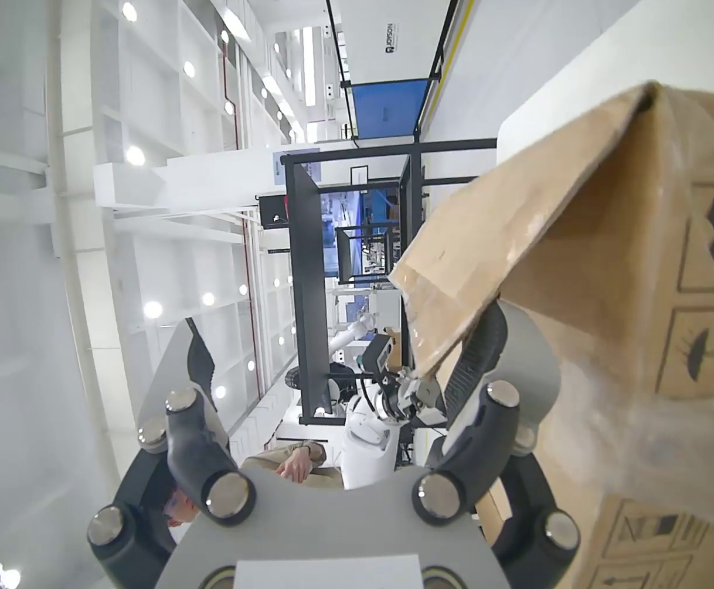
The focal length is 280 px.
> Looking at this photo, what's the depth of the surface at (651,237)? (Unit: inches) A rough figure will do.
Depth: 3 inches.
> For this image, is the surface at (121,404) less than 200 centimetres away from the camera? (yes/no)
no
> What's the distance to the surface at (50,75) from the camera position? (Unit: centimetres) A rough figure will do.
Looks like 221 centimetres.
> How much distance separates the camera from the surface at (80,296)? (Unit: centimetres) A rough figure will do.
It's about 264 centimetres away.
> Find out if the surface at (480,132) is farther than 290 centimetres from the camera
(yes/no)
no
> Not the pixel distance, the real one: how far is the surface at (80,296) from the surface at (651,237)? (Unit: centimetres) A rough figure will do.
Roughly 382 centimetres.
